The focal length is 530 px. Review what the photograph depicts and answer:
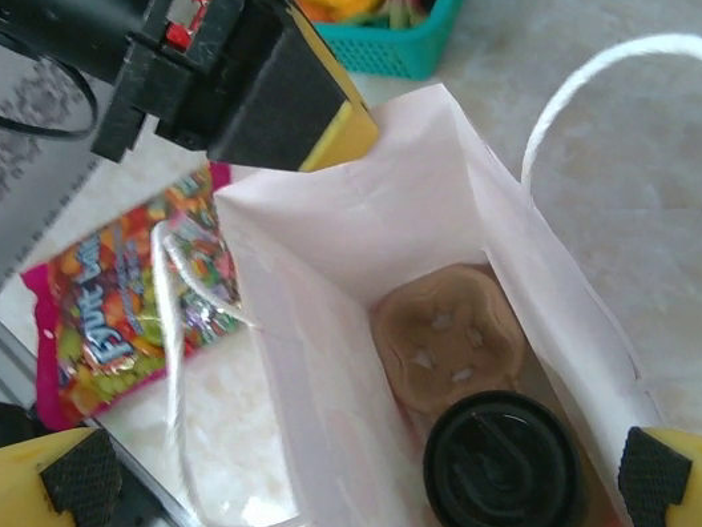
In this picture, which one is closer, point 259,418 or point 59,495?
point 59,495

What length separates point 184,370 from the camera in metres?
0.52

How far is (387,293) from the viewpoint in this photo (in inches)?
16.35

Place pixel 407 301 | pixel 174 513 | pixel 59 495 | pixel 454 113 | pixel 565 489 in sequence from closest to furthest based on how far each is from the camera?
1. pixel 59 495
2. pixel 454 113
3. pixel 565 489
4. pixel 407 301
5. pixel 174 513

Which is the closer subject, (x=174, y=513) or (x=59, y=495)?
(x=59, y=495)

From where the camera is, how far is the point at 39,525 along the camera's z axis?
7.6 centimetres

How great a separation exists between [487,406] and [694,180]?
0.29 meters

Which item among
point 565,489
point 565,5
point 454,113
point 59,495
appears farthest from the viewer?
point 565,5

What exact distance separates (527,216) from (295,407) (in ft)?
0.43

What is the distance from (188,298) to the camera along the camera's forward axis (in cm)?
50.1

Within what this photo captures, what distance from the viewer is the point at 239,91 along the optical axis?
0.624 feet

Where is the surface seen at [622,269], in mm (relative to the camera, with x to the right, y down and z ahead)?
(224, 5, 423)

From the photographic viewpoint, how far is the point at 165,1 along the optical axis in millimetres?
148

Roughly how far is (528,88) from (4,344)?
64.1cm

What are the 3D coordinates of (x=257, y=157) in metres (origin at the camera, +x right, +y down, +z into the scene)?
(-0.036, -0.041, 0.204)

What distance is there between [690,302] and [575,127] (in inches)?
7.39

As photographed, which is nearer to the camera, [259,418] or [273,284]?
[273,284]

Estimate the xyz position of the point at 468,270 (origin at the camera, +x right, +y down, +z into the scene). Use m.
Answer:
(0.093, 0.006, 0.409)

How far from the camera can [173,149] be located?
2.095 feet

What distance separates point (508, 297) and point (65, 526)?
0.34 metres

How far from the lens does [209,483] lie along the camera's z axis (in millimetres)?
472

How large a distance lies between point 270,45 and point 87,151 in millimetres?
632

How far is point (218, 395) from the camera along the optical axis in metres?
0.50
